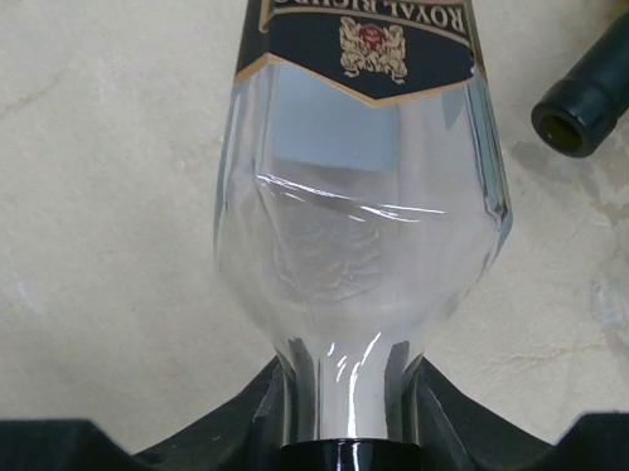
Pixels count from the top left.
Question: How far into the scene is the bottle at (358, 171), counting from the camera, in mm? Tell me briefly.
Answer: The distance from the camera to the bottle at (358, 171) is 120 millimetres.

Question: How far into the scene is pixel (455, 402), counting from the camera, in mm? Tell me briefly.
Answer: The distance from the camera to pixel (455, 402) is 99 millimetres.

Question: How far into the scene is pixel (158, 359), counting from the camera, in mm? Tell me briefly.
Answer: The distance from the camera to pixel (158, 359) is 233 millimetres.

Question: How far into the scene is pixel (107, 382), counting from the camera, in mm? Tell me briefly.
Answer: The distance from the camera to pixel (107, 382) is 231 millimetres.

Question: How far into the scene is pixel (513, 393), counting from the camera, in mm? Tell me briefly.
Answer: The distance from the camera to pixel (513, 393) is 242 millimetres.

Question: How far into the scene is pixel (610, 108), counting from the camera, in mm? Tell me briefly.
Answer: The distance from the camera to pixel (610, 108) is 199 millimetres.

